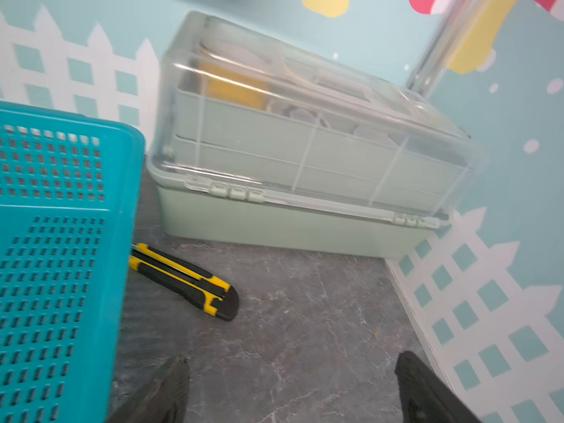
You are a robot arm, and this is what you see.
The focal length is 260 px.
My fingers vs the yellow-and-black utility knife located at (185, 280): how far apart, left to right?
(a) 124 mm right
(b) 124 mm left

(b)

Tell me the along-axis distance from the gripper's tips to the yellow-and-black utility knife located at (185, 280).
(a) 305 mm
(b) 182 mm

(b)

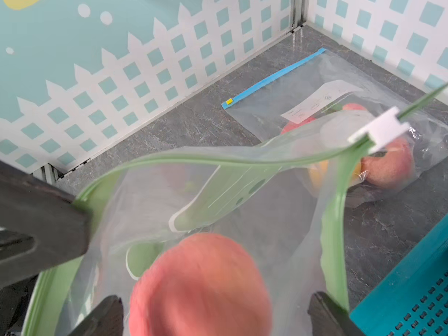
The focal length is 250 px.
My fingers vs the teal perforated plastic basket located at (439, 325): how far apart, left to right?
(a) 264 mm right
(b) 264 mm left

(a)

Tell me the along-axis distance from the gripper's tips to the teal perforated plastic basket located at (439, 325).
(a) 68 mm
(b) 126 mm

(b)

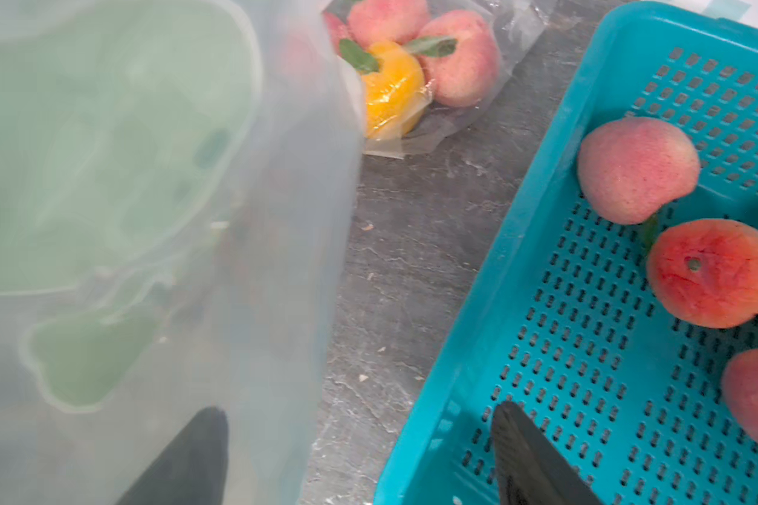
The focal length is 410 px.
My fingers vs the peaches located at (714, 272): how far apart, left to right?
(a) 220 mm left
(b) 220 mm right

(b)

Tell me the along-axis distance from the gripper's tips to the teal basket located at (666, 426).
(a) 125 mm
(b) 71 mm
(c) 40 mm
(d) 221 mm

(a)

